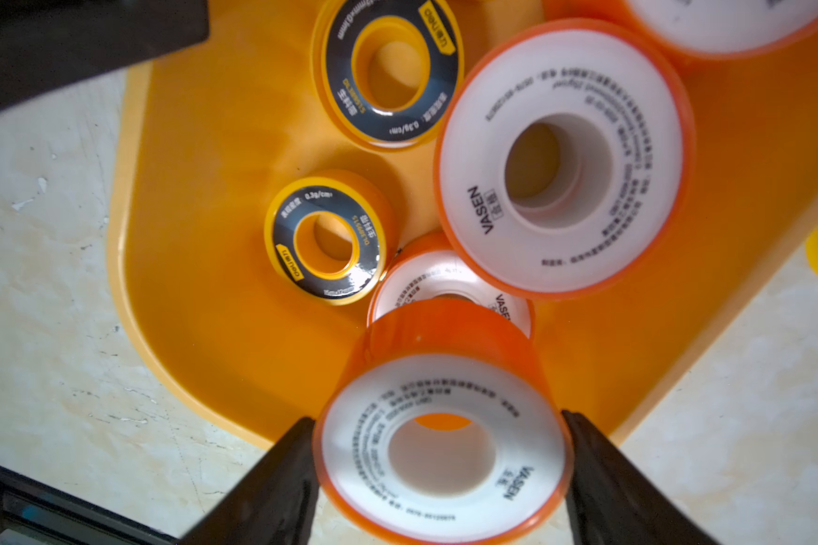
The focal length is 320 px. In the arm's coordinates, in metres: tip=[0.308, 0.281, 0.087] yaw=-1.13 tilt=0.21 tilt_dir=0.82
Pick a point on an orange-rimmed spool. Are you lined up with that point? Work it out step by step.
Orange-rimmed spool: pixel (473, 483)
Spot straight below the gripper: (442, 435)
Offset right in the picture ≈ 0.009 m
Offset up in the picture ≈ -0.002 m
Picture right, in the arm's axes = (cos(yaw), sin(yaw)) = (cos(-1.13), sin(-1.13)) = (0.427, -0.904)
Picture up, in the arm's axes = (-sin(yaw), cos(yaw)) = (0.904, 0.427)
Move = offset right * picture right + offset up * picture up = 0.009 * (0.427, -0.904) + (-0.002) * (0.904, 0.427) = (0.002, -0.009) m
Target = tip + move = (0.308, 0.281) + (0.002, -0.009) = (0.310, 0.272) m
Length of the move = sqrt(0.002^2 + (-0.009)^2) = 0.009 m
Lined up (within 0.02 m)? 0.009 < 0.02, so yes
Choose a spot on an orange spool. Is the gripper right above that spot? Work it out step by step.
Orange spool: pixel (708, 22)
Spot straight below the gripper: (442, 435)
Offset right in the picture ≈ 0.066 m
Offset up in the picture ≈ 0.106 m
Picture right, in the arm's axes = (cos(yaw), sin(yaw)) = (cos(-1.13), sin(-1.13)) = (0.427, -0.904)
Picture up, in the arm's axes = (-sin(yaw), cos(yaw)) = (0.904, 0.427)
Move = offset right * picture right + offset up * picture up = 0.066 * (0.427, -0.904) + 0.106 * (0.904, 0.427) = (0.124, -0.014) m
Target = tip + move = (0.308, 0.281) + (0.124, -0.014) = (0.432, 0.267) m
Length of the move = sqrt(0.124^2 + (-0.014)^2) = 0.125 m
Lined up (within 0.02 m)? 0.125 >= 0.02, so no
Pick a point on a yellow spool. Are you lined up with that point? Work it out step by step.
Yellow spool: pixel (333, 203)
Spot straight below the gripper: (442, 435)
Offset right in the picture ≈ -0.051 m
Offset up in the picture ≈ 0.058 m
Picture right, in the arm's axes = (cos(yaw), sin(yaw)) = (cos(-1.13), sin(-1.13)) = (0.427, -0.904)
Picture up, in the arm's axes = (-sin(yaw), cos(yaw)) = (0.904, 0.427)
Move = offset right * picture right + offset up * picture up = -0.051 * (0.427, -0.904) + 0.058 * (0.904, 0.427) = (0.031, 0.071) m
Target = tip + move = (0.308, 0.281) + (0.031, 0.071) = (0.339, 0.352) m
Length of the move = sqrt(0.031^2 + 0.071^2) = 0.077 m
Lined up (within 0.02 m)? 0.077 >= 0.02, so no
